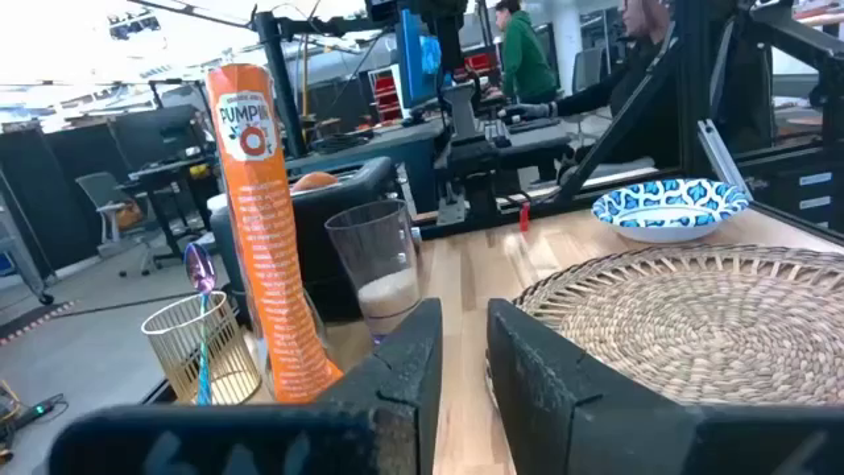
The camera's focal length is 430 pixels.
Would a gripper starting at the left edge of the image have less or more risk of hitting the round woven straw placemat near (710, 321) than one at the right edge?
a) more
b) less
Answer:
b
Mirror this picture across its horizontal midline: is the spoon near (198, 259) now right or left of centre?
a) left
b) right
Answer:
a
